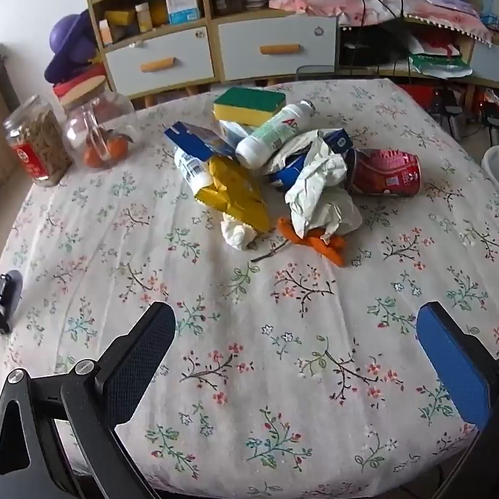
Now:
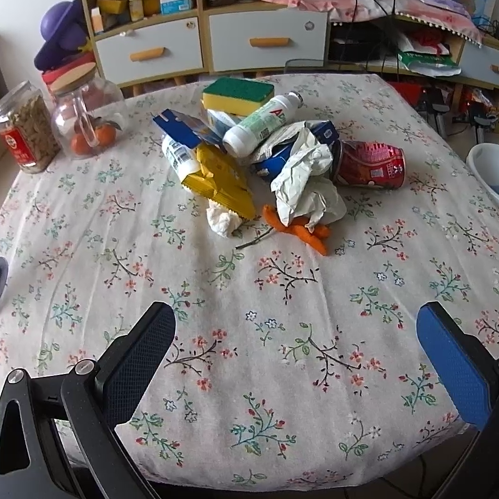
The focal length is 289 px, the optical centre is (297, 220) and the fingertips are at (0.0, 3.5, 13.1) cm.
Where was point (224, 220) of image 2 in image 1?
[239, 233]
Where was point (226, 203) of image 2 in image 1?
[240, 216]
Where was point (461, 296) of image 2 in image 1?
[478, 305]
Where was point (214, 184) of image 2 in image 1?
[227, 197]
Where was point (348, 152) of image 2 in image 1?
[362, 161]
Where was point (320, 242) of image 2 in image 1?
[336, 253]
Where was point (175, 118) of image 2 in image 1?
[186, 130]
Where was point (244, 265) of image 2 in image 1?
[259, 278]
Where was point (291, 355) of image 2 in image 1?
[307, 369]
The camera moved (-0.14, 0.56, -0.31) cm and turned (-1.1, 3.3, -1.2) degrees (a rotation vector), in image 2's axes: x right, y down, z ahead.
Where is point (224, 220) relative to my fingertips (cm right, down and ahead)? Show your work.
Same point in image 1: (239, 233)
Lens distortion: small
Corrected for the turn = (239, 233) rotated by (1.1, -3.3, 1.2) degrees = (221, 226)
Disparity in y = 226 − 220 = 6 px, too small to triangulate
Estimated depth ≈ 27.5 cm
Right of the camera ≈ -7.1 cm
Down from the camera ≈ 0.0 cm
Offset = (right, down, depth) − fingertips = (-7.1, 0.0, 27.5) − (0.0, 3.5, 13.1) = (-7.1, -3.5, 14.4) cm
Between the fingers? no
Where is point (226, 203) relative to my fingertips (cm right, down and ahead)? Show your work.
Same point in image 1: (240, 216)
Lens distortion: small
Corrected for the turn = (240, 216) rotated by (1.1, -3.3, 1.2) degrees = (223, 209)
Disparity in y = 209 − 203 = 6 px, too small to triangulate
Estimated depth ≈ 26.0 cm
Right of the camera ≈ -6.6 cm
Down from the camera ≈ -1.5 cm
Offset = (right, down, depth) − fingertips = (-6.6, -1.5, 26.0) − (0.0, 3.5, 13.1) = (-6.6, -5.0, 12.9) cm
Between the fingers? no
